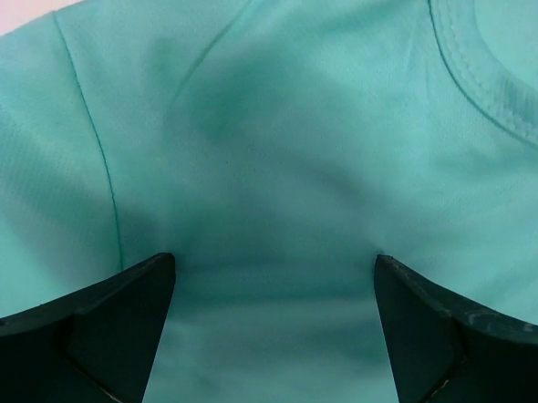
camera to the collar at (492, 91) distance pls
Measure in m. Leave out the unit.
0.128
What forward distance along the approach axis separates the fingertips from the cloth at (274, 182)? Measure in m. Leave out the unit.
0.017
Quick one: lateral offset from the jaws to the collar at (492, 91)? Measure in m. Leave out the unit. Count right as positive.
+0.080
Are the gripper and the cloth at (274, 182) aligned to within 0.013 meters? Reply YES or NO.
NO.
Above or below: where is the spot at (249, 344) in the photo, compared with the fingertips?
Below.
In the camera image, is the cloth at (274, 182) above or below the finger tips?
Above.
